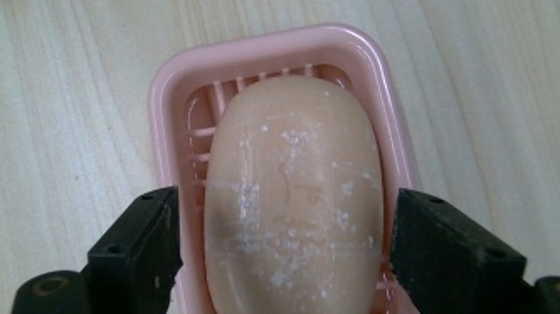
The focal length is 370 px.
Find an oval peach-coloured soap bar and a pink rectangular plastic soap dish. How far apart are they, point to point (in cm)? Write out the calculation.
Oval peach-coloured soap bar: pixel (293, 214), depth: about 11.0 cm
Pink rectangular plastic soap dish: pixel (328, 52), depth: about 12.9 cm
Difference in the image plane: about 5.7 cm
Depth difference = 12.9 - 11.0 = 1.9 cm
Straight-line distance = sqrt(difference in the image plane^2 + depth difference^2) = sqrt(5.7^2 + 1.9^2) = 6.0 cm
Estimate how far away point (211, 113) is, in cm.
13.5
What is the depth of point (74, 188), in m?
0.160
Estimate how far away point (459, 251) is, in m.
0.069
